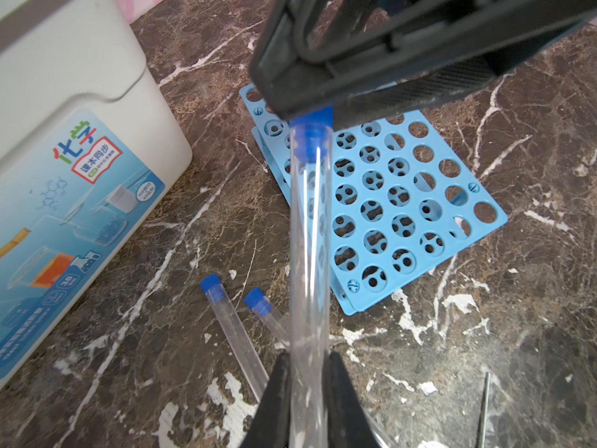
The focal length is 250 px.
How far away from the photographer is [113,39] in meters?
0.151

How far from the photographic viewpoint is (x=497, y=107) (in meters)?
0.275

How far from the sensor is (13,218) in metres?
0.152

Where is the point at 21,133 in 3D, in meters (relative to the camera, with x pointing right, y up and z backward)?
(-0.144, 0.044, -0.136)

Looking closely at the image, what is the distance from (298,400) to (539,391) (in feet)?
0.724

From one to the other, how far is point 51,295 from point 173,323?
0.088 meters

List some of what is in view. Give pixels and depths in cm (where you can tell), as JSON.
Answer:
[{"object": "blue rack", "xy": [405, 202], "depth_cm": 19.9}, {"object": "clear tube", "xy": [310, 240]}]

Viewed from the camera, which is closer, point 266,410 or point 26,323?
point 266,410

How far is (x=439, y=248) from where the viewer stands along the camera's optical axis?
0.170m

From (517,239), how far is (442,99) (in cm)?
20.5

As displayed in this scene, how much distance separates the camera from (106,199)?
0.650 feet

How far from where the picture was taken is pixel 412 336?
0.668 ft

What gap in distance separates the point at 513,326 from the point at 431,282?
70 mm

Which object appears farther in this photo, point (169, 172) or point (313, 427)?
point (169, 172)

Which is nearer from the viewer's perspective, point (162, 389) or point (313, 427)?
point (313, 427)

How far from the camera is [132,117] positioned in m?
0.184

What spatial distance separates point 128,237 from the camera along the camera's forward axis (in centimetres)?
24.0

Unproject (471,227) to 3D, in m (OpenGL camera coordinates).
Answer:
(0.122, -0.002, -0.172)
